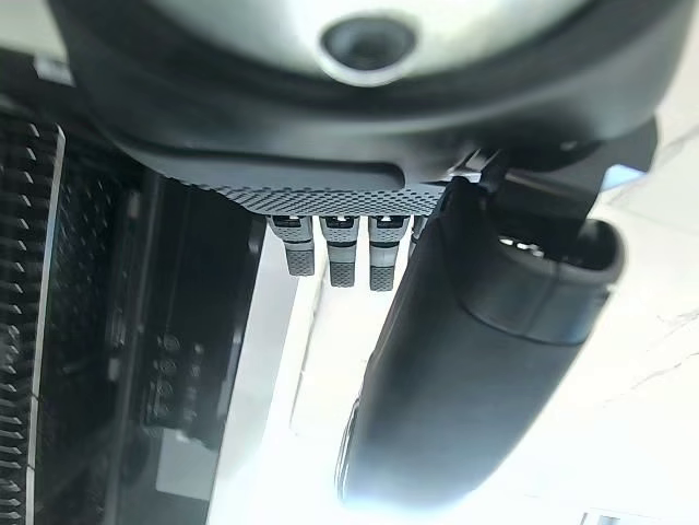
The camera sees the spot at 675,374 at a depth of 77.1 cm.
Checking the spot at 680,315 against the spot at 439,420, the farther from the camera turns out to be the spot at 680,315.
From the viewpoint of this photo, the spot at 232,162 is 6.2 cm away.
